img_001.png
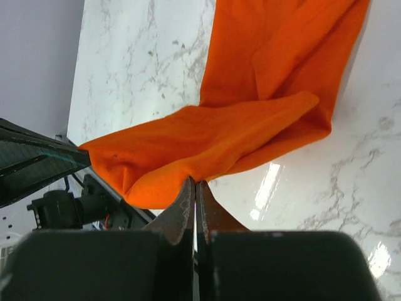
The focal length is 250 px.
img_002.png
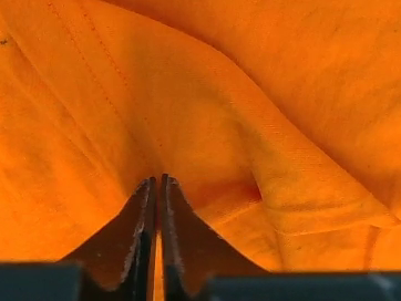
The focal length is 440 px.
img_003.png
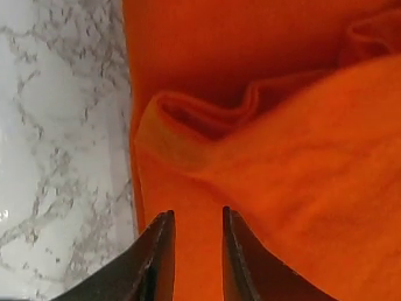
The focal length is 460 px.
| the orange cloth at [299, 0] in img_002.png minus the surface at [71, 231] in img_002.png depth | -3.2 cm |
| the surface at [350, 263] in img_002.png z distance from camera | 17.4 cm |
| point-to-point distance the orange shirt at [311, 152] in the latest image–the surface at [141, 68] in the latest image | 7.7 cm |
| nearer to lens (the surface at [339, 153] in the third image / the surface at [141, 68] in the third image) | the surface at [141, 68] in the third image |
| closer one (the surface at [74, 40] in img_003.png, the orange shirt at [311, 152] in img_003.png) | the surface at [74, 40] in img_003.png |
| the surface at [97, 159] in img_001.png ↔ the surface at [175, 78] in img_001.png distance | 24.0 cm |
